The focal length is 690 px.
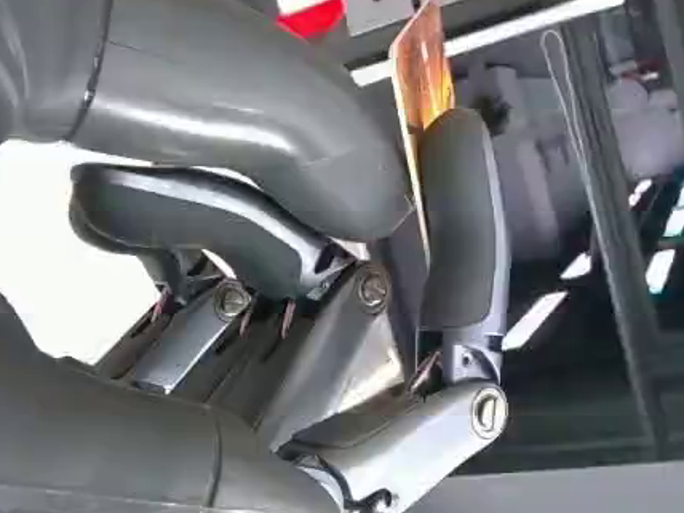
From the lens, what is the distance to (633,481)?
123.48 inches

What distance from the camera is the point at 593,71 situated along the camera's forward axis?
3.198 m

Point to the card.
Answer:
(421, 63)

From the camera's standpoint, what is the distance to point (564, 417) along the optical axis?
343.7cm

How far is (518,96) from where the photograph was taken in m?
3.341

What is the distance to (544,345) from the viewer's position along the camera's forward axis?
3.470 m

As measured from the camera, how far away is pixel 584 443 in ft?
11.135

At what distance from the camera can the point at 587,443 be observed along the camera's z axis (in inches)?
133.25
